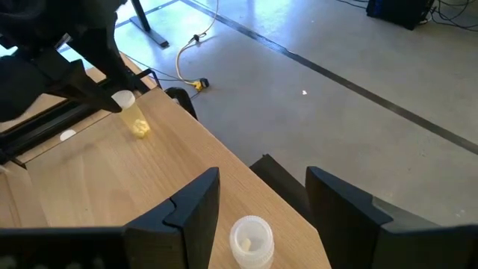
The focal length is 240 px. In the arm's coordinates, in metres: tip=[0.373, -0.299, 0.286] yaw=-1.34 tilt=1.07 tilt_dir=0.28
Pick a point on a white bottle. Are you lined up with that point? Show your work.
White bottle: at (250, 240)
Where the gripper would land if it went straight down: (268, 237)
Offset right in the picture ≈ -0.014 m
Offset up in the picture ≈ -0.002 m
Picture right, in the arm's axes = (cos(yaw), sin(yaw)) = (cos(-1.34), sin(-1.34)) = (0.229, -0.973)
Picture up, in the arm's axes = (-sin(yaw), cos(yaw)) = (0.973, 0.229)
Move = offset right × picture right + offset up × picture up = -0.014 × (0.229, -0.973) + (-0.002) × (0.973, 0.229) = (-0.005, 0.013) m
New position = tip + move = (0.373, -0.299) + (-0.005, 0.013) = (0.368, -0.286) m
Distance to move = √((-0.005)² + 0.013²) = 0.014 m
Lined up (within 0.02 m)? 0.014 < 0.02, so yes
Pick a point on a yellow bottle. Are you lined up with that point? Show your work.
Yellow bottle: at (134, 113)
Where the gripper would land if it went straight down: (268, 237)
Offset right in the picture ≈ -0.151 m
Offset up in the picture ≈ 0.148 m
Picture right, in the arm's axes = (cos(yaw), sin(yaw)) = (cos(-1.34), sin(-1.34)) = (0.229, -0.973)
Picture up, in the arm's axes = (-sin(yaw), cos(yaw)) = (0.973, 0.229)
Move = offset right × picture right + offset up × picture up = -0.151 × (0.229, -0.973) + 0.148 × (0.973, 0.229) = (0.109, 0.181) m
New position = tip + move = (0.373, -0.299) + (0.109, 0.181) = (0.482, -0.118) m
Distance to move = √(0.109² + 0.181²) = 0.211 m
Lined up (within 0.02 m)? 0.211 ≥ 0.02, so no
